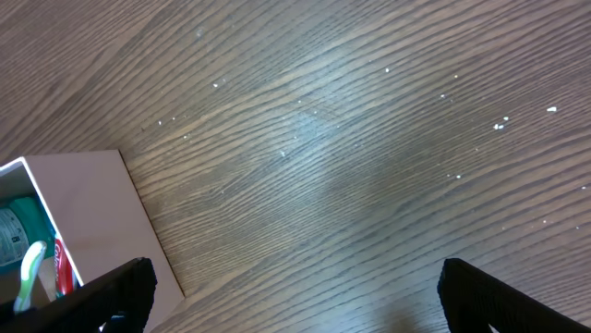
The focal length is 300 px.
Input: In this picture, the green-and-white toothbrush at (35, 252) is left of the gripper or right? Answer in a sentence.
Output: With the gripper as reference, the green-and-white toothbrush at (35, 252) sits to the left.
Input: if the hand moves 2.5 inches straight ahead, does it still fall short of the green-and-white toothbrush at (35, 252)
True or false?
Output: true
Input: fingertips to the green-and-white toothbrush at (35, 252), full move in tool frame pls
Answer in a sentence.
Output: The fingertips will meet the green-and-white toothbrush at (35, 252) after a gripper-frame move of 7.8 inches to the left, 3.3 inches down and 4.2 inches forward.
